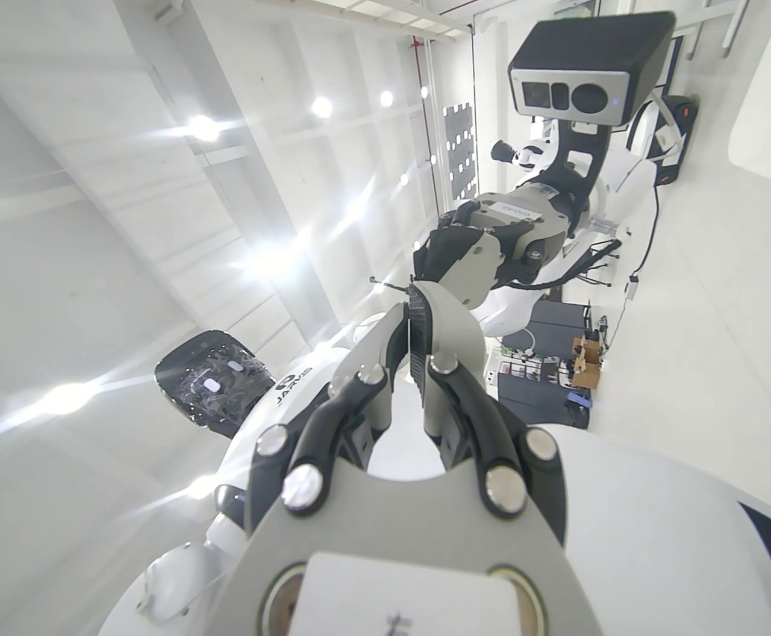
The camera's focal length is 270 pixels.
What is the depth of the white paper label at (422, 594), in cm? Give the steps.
Actual size ~ 3.5 cm
Edges: (300, 594), (515, 594)
Apparent size = 515 - 300 = 215 px
Distance = focal length * actual size / apparent size = 270 * 3.5 / 215 = 4.4 cm
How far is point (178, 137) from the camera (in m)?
3.520
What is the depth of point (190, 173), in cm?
365.6
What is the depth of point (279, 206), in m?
4.545
